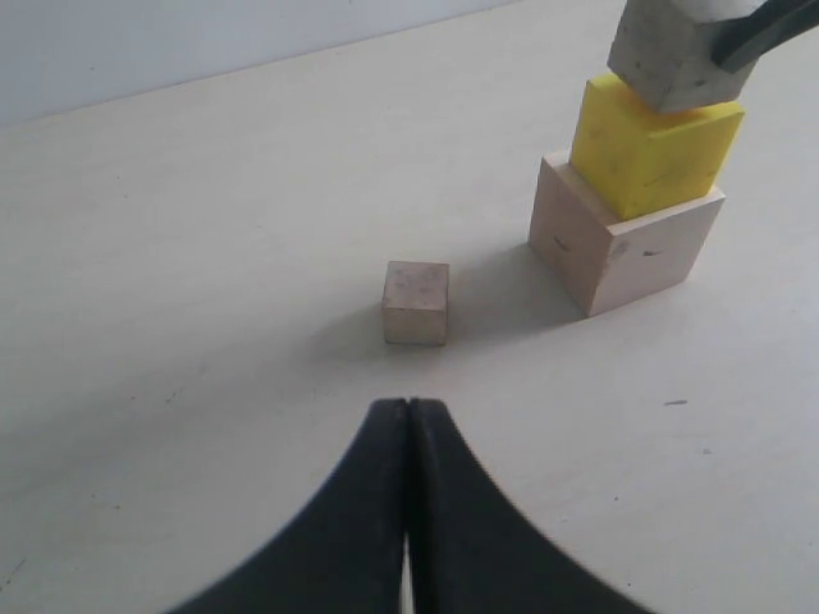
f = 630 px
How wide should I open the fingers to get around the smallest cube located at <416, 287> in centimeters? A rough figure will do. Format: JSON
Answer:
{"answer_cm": 4}
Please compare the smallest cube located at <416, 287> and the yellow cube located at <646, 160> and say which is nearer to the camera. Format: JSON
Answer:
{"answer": "yellow cube"}
